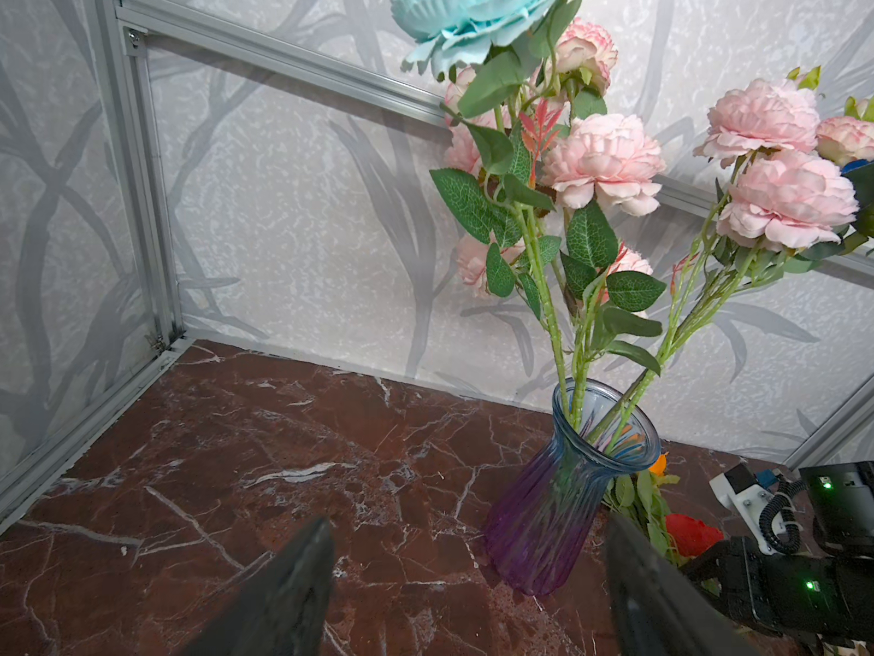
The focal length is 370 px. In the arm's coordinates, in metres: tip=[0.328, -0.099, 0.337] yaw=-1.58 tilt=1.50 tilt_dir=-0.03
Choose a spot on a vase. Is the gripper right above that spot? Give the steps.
Vase: at (558, 499)
Going straight down, the gripper lands: below the image
Gap right in the image ≈ 0.152 m
Gap up in the image ≈ 0.168 m
Image right, in the arm's axes = (cos(yaw), sin(yaw)) = (cos(-1.58), sin(-1.58)) = (-0.009, -1.000)
Image up, in the arm's axes = (-sin(yaw), cos(yaw)) = (1.000, -0.009)
Move = gap right × image right + gap up × image up = 0.152 × (-0.009, -1.000) + 0.168 × (1.000, -0.009) = (0.167, -0.154) m
New position = tip + move = (0.328, -0.099) + (0.167, -0.154) = (0.495, -0.253) m
Distance to move = √(0.167² + (-0.154)²) = 0.227 m
Lined up (within 0.02 m)? 0.227 ≥ 0.02, so no
